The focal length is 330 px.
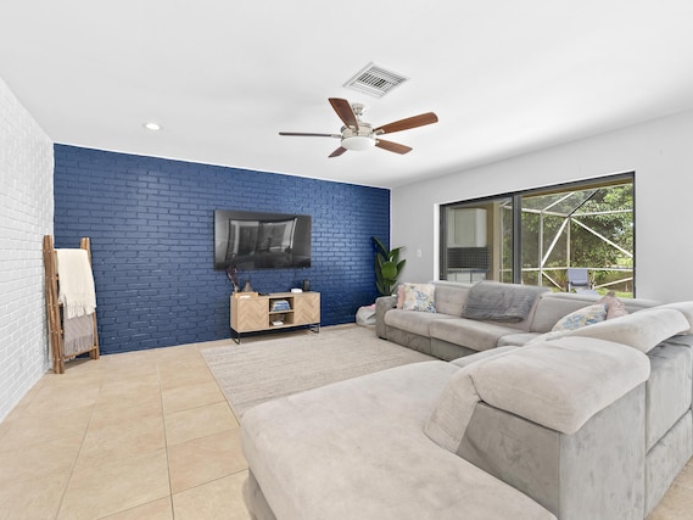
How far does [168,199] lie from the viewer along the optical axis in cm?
419

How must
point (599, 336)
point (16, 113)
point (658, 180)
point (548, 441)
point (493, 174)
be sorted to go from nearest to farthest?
point (548, 441)
point (599, 336)
point (16, 113)
point (658, 180)
point (493, 174)

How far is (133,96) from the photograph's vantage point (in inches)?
101

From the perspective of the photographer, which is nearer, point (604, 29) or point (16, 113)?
point (604, 29)

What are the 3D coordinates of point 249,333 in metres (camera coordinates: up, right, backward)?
(-1.07, -1.44, -4.84)

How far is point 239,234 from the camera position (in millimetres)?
4648

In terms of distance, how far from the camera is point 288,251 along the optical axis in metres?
5.04

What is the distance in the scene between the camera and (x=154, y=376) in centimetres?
315

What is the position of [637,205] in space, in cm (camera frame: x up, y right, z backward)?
(53, 279, -333)

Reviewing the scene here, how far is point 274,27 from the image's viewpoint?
6.04 feet

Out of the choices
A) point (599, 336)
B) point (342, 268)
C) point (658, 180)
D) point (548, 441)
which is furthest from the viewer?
point (342, 268)

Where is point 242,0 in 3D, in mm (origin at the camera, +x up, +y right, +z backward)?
(1296, -521, -1642)

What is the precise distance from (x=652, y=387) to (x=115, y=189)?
490cm

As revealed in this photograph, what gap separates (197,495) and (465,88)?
3081 millimetres

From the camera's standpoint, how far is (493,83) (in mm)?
2477

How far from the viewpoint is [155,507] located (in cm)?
152

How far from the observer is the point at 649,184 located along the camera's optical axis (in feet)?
10.6

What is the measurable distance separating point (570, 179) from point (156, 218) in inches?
193

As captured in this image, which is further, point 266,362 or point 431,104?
point 266,362

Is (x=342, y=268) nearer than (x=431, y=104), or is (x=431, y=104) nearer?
(x=431, y=104)

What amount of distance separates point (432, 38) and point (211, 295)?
3.91 meters

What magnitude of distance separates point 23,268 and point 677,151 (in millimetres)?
5756

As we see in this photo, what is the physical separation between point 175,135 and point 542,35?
326 cm
